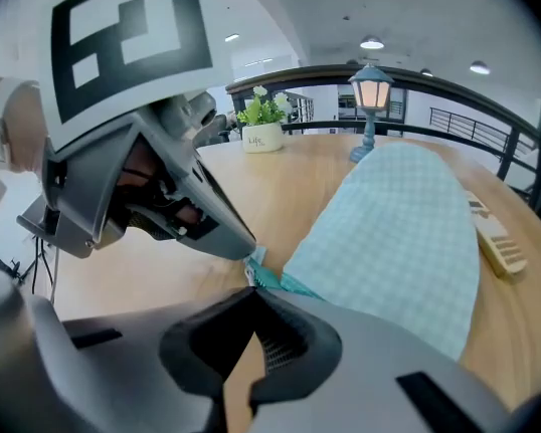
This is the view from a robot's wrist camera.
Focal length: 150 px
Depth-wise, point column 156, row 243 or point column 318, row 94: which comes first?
Point column 156, row 243
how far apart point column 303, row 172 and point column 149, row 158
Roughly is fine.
Approx. 0.25 meters
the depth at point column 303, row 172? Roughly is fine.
Approx. 0.27 meters
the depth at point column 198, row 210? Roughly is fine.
Approx. 0.09 meters
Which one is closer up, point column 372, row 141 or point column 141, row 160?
Point column 141, row 160
